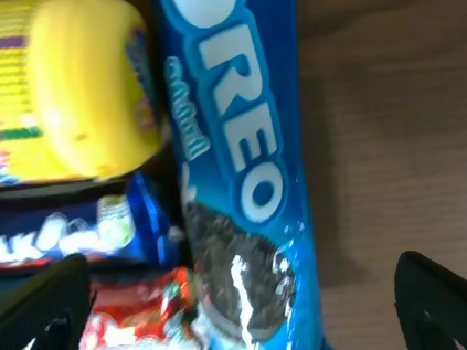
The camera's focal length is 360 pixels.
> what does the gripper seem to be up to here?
picking up a snack packet
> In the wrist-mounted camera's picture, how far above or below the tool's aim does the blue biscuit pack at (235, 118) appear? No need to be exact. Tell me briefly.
Offset is 37 mm up.
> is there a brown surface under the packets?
yes, there is
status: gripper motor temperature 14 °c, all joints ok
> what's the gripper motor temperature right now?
the gripper motor is at 14 °c.
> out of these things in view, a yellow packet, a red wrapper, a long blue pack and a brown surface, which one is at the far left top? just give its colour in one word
yellow
